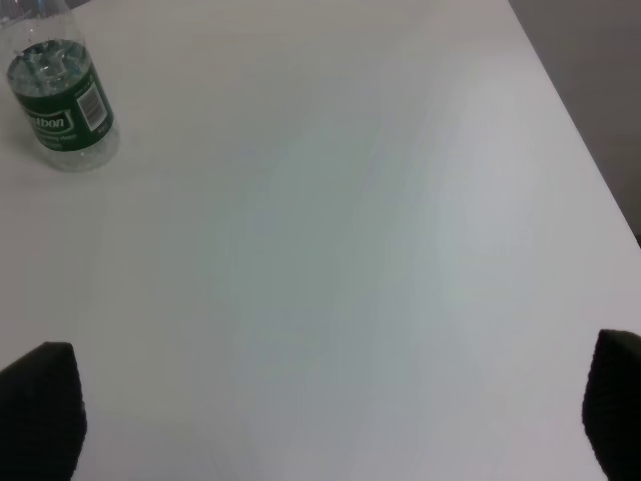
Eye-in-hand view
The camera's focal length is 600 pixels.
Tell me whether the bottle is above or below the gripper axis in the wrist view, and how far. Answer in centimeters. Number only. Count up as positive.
2.9

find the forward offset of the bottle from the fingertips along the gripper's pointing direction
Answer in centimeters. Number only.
31.1

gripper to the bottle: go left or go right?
left

